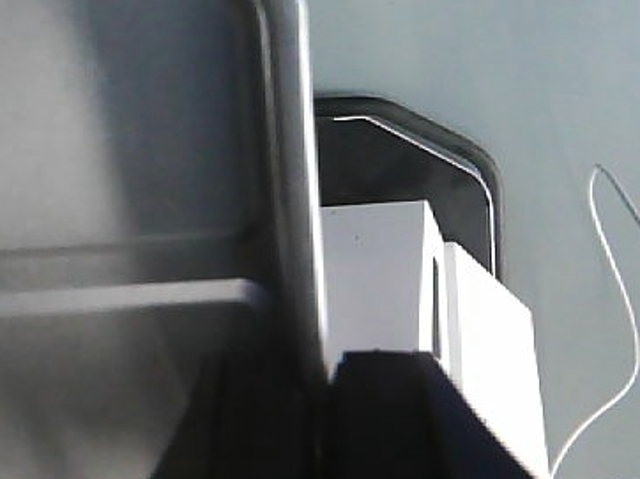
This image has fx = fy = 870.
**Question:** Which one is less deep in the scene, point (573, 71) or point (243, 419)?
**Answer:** Point (243, 419).

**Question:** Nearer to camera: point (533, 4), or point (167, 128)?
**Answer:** Point (167, 128).

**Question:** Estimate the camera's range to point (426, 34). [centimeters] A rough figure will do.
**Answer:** 94 cm.

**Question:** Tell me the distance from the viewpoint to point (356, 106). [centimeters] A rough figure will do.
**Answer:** 112 cm.

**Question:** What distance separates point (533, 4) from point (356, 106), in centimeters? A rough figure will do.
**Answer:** 29 cm.

